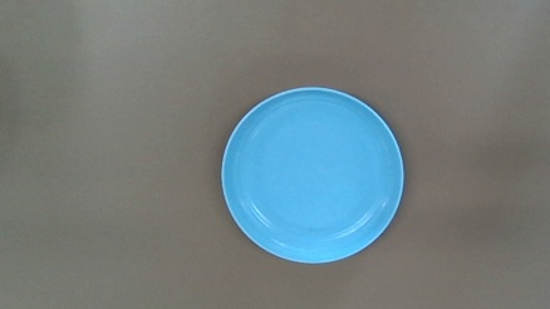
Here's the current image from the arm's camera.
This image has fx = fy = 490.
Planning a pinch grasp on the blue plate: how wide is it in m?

0.198

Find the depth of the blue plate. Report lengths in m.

0.547

